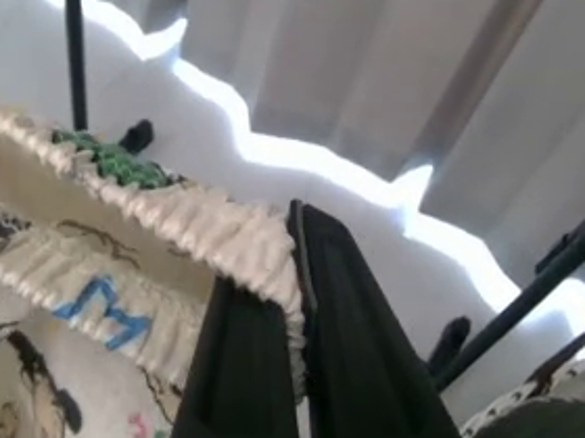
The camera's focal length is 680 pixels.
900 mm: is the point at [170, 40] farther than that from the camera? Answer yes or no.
yes
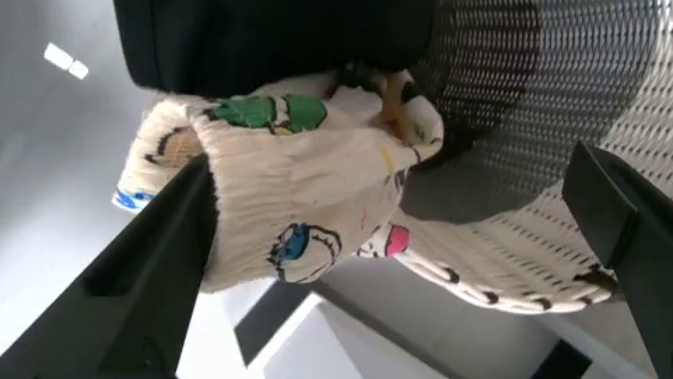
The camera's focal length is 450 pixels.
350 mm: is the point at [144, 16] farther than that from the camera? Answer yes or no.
no
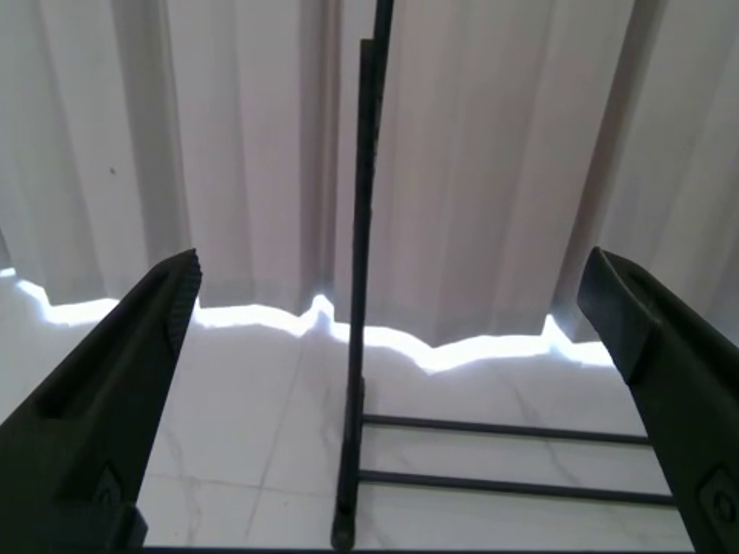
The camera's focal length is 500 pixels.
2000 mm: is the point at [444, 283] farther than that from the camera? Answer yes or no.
no
